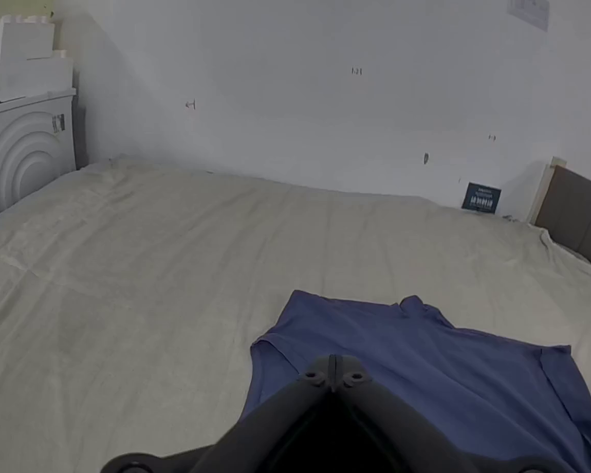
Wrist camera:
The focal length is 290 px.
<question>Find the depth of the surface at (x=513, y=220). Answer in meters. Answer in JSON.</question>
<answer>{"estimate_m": 1.013}</answer>
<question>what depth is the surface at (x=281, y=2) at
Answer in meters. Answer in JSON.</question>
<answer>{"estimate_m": 0.858}</answer>
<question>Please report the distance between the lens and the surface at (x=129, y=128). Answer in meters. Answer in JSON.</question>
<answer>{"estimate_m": 1.151}</answer>
